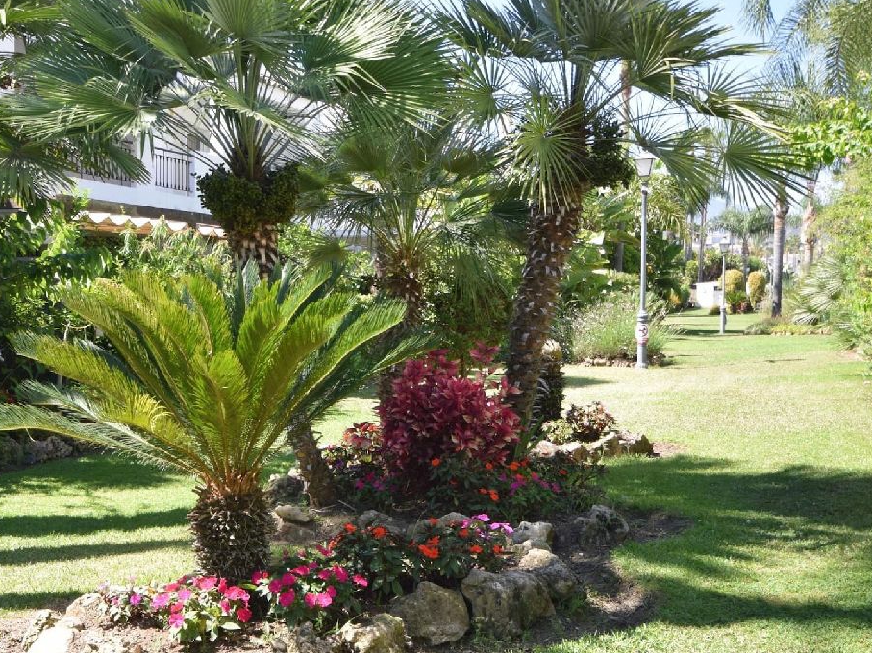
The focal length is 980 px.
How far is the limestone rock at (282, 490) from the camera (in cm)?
900.8
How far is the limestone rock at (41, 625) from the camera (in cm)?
544.5
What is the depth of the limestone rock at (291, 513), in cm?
768.8
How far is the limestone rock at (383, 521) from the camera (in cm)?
703.1
